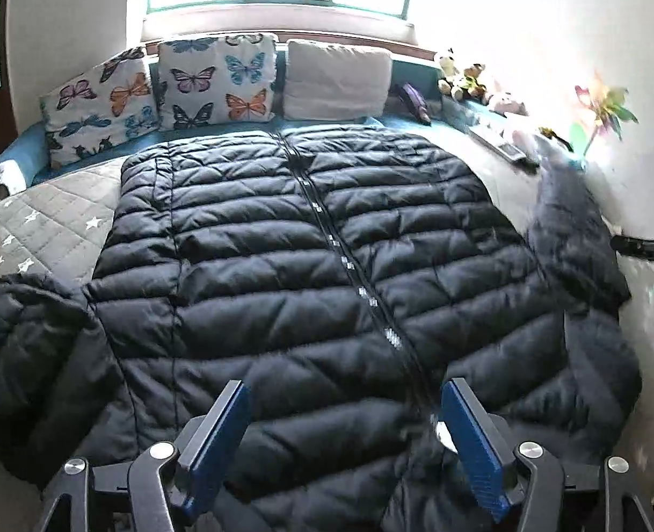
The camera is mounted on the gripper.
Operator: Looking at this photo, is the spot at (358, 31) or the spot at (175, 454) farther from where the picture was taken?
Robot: The spot at (358, 31).
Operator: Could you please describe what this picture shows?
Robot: A black puffer jacket is spread out in front of two gripper fingers, with butterfly-print pillows, a plain white pillow and some soft toys behind it.
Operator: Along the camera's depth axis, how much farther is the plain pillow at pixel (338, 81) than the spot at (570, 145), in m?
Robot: ~0.445 metres.
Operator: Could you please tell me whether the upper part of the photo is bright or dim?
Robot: Bright, with washed-out areas
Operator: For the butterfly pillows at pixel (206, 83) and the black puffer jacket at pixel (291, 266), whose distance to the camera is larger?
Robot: The butterfly pillows.
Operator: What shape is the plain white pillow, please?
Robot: Roughly rectangular
